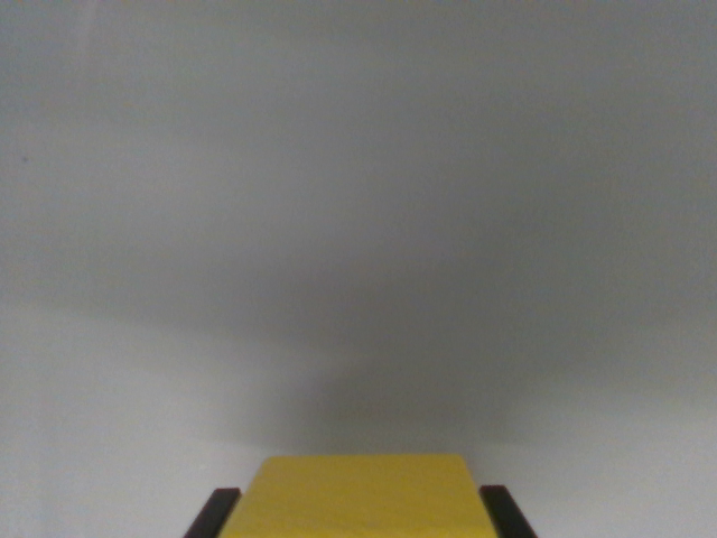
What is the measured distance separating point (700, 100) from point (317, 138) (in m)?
0.093

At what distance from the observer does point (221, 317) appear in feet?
0.557

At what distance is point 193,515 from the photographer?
0.172 m

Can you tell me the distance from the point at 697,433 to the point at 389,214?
93mm

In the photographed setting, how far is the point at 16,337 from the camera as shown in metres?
0.167

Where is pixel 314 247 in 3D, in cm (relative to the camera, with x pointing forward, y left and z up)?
(16.9, 1.2, 0.7)

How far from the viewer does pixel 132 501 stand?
17.2 centimetres

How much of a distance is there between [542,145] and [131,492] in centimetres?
13.3

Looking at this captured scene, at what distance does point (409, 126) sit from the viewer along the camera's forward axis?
168 mm

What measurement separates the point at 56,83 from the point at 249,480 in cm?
10.7

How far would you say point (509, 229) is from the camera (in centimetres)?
16.9

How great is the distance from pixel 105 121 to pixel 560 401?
0.131m

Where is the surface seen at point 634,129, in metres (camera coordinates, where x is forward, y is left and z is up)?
(0.168, -0.066, 0.036)

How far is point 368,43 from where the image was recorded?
6.56 inches

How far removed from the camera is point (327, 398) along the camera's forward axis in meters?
0.171

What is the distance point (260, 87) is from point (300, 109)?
0.036 feet

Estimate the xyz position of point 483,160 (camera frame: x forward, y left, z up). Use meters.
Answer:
(0.168, -0.029, 0.028)

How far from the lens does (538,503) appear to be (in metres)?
0.172
